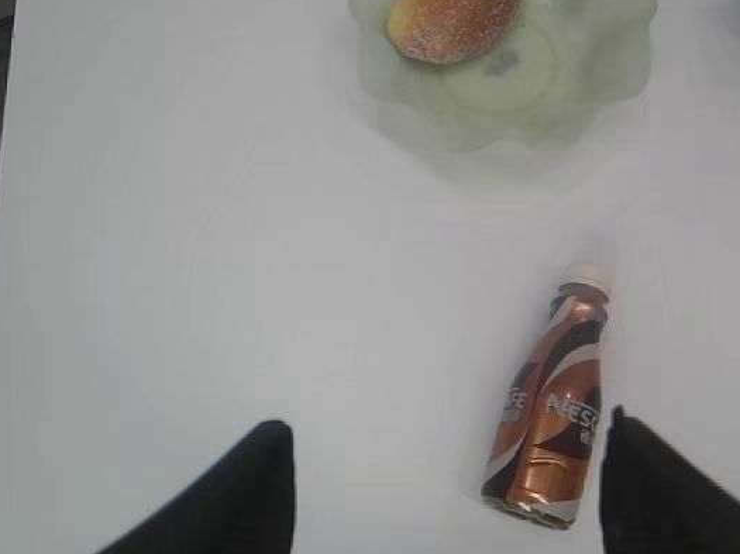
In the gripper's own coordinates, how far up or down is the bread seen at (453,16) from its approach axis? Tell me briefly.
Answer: Go 74 mm up.
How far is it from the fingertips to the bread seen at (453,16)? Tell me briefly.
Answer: approx 430 mm
